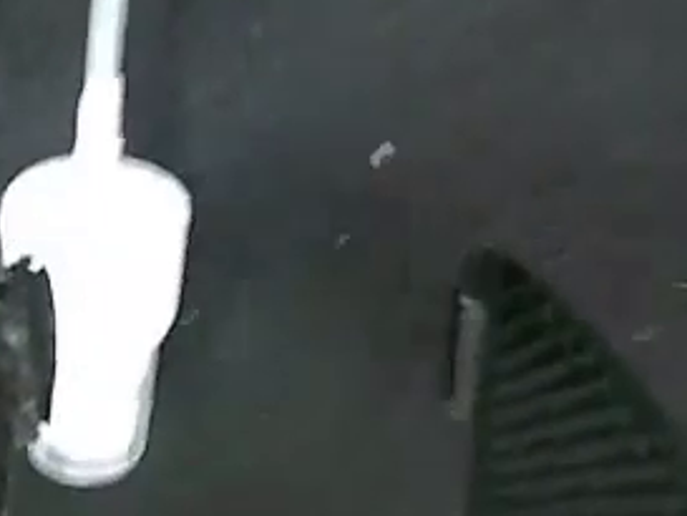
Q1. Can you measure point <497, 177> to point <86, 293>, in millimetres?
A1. 57 millimetres

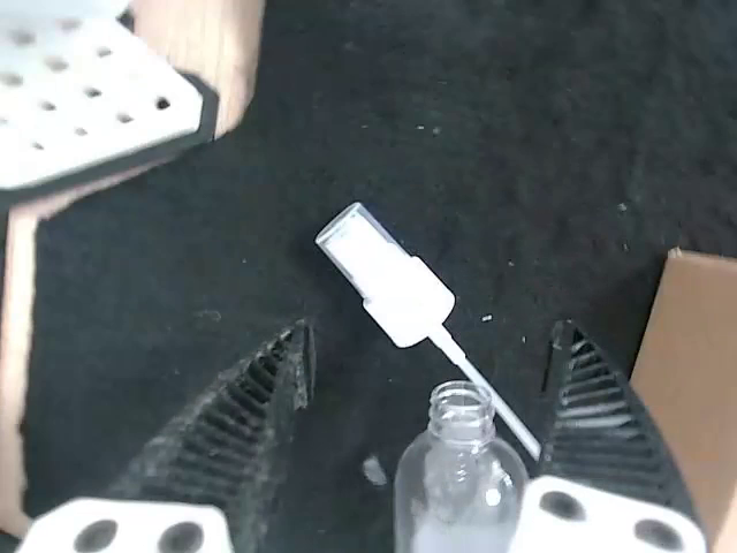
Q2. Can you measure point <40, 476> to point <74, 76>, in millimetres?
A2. 120 millimetres

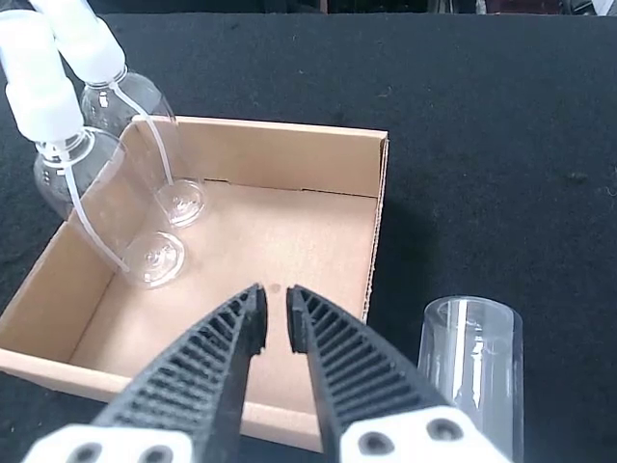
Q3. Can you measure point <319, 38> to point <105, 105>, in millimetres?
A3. 206 millimetres

